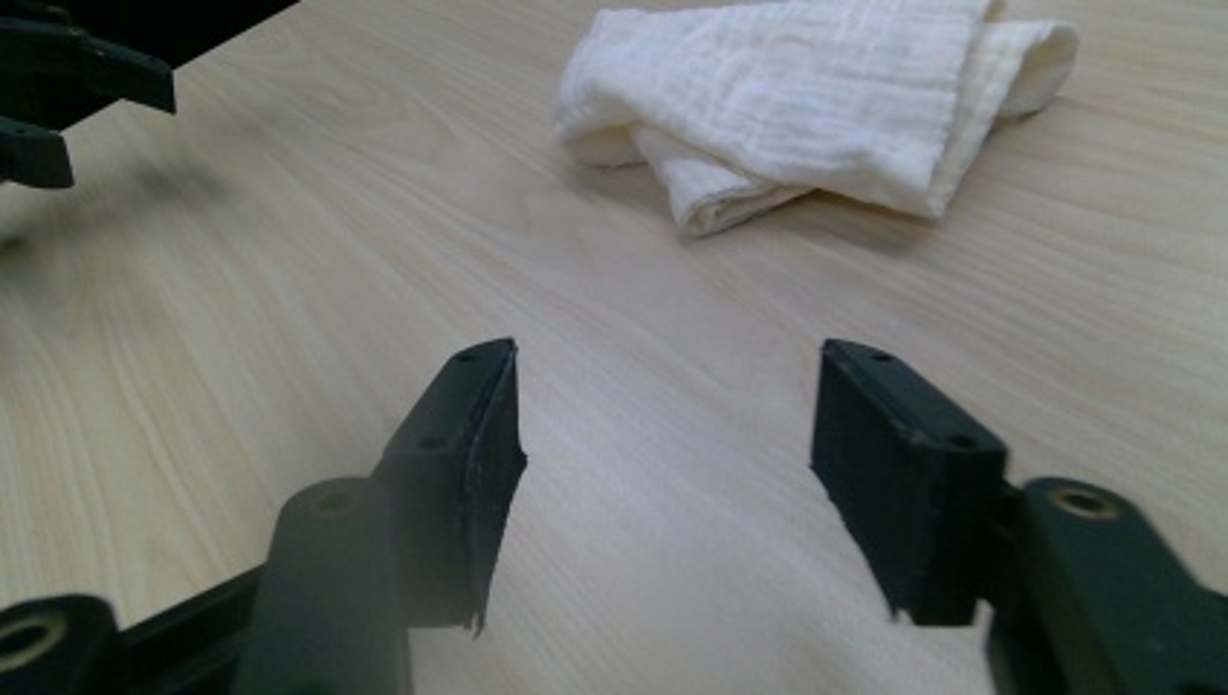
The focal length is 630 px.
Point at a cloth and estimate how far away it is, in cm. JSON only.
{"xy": [809, 99], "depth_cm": 20.8}
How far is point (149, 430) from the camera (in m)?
0.232
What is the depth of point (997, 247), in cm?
19.9
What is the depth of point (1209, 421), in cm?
15.4
